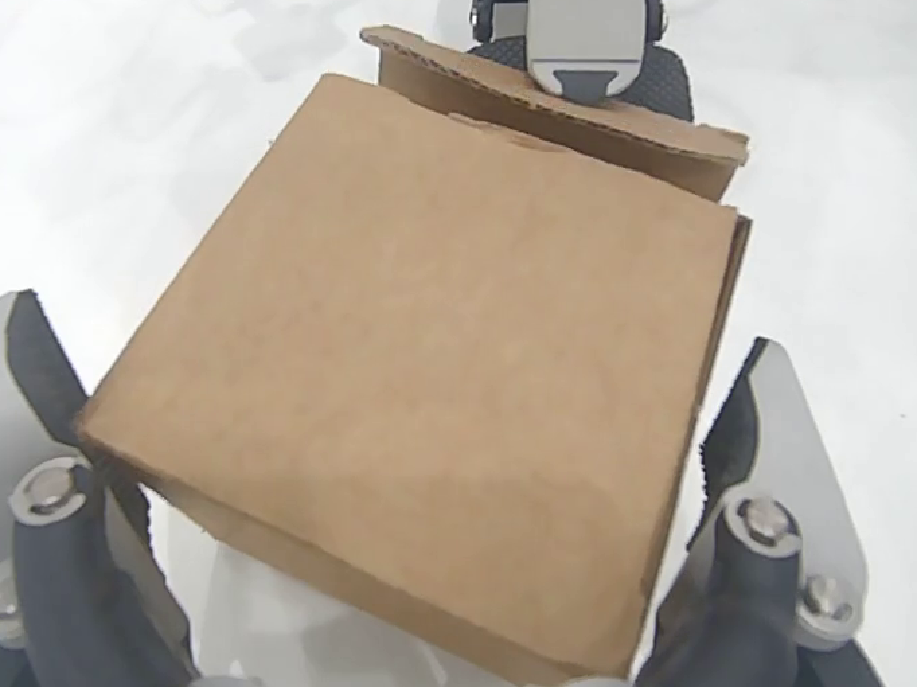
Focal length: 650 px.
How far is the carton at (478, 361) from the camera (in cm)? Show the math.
Physical span ≈ 8.4 cm
Endpoints: (180, 270), (695, 428)
Apparent span = √((695 - 180)² + (428 - 270)²) = 539 px
Distance from the camera = focal length · physical span / apparent span = 650 · 8.4 / 539 = 10.1 cm
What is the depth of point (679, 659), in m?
0.070
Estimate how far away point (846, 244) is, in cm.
20.8
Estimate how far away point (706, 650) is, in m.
0.069
